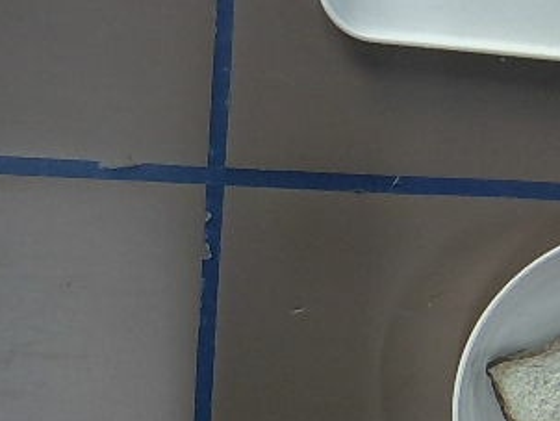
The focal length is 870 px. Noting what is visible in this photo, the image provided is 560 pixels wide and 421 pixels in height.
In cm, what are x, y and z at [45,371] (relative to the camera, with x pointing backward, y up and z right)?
(-47.5, -9.0, -13.2)

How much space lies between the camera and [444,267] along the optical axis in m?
0.494

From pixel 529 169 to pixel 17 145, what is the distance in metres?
0.279

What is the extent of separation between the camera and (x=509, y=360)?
1.603ft

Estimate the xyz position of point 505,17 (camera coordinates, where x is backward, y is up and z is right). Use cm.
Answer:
(-47.8, 10.1, 11.8)

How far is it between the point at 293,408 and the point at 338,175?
0.136 metres

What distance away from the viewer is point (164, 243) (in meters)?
0.474

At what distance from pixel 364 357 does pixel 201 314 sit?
0.097 m

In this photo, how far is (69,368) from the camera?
47.6cm

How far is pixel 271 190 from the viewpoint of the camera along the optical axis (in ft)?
1.564

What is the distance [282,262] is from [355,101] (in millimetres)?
95

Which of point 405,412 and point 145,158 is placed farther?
point 405,412

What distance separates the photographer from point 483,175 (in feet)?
1.609

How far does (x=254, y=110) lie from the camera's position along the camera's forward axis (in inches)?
18.54

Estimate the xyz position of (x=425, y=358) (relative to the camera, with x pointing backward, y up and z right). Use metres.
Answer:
(-0.500, -0.086, 0.084)

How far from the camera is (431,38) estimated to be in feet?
1.557

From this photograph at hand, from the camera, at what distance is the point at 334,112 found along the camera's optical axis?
0.476 m

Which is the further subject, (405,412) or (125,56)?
(405,412)

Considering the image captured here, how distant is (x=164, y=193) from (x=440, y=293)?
165 millimetres

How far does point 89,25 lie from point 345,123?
0.144 m

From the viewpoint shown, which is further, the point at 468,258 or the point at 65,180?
the point at 468,258
